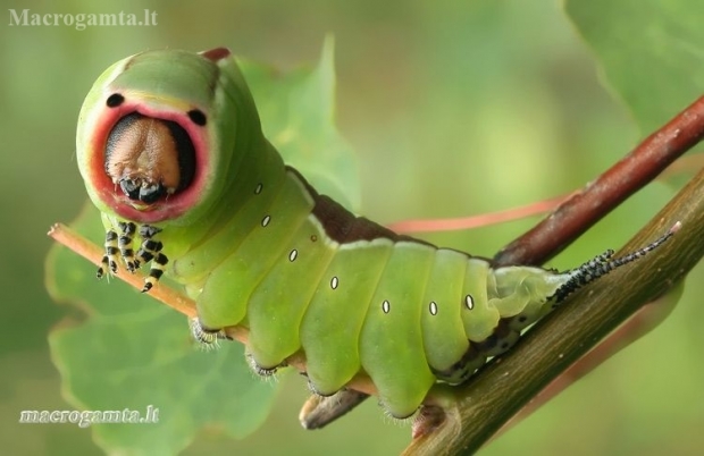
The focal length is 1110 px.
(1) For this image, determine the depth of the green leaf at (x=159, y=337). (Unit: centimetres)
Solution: 10.7 cm
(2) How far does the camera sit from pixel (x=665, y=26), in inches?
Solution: 4.1 in
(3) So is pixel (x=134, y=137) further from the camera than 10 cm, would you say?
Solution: no
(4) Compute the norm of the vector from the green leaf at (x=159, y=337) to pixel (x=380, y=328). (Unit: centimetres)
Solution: 3.0 cm
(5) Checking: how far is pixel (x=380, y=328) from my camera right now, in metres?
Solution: 0.085 m
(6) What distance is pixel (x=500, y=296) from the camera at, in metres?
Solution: 0.085 m
